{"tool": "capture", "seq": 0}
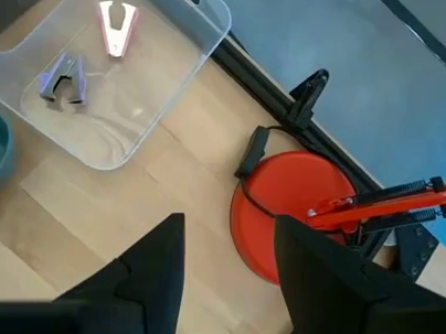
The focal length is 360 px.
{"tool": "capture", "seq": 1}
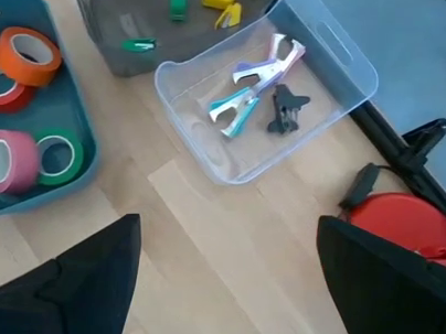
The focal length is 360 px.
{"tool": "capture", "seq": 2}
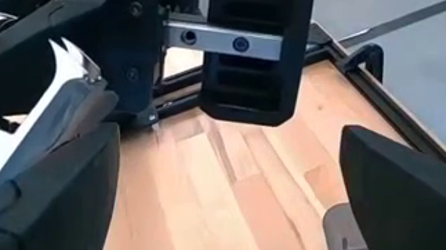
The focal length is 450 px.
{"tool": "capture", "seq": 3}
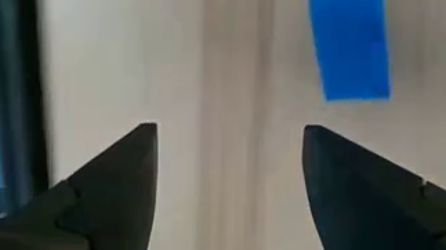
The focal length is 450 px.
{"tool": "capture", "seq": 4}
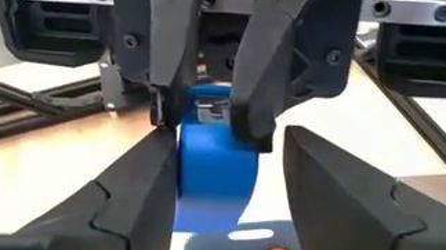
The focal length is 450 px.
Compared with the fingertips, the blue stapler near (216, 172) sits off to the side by 0.5cm to the left.
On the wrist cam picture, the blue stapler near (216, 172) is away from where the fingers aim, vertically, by 0.3cm down.
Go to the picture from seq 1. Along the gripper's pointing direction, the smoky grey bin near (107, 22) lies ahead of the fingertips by 36.9cm.
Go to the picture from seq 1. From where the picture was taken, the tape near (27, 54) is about 38.0cm away.
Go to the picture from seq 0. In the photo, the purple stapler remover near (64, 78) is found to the left of the gripper.
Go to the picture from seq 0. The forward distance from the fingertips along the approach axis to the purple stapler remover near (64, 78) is 27.5cm.
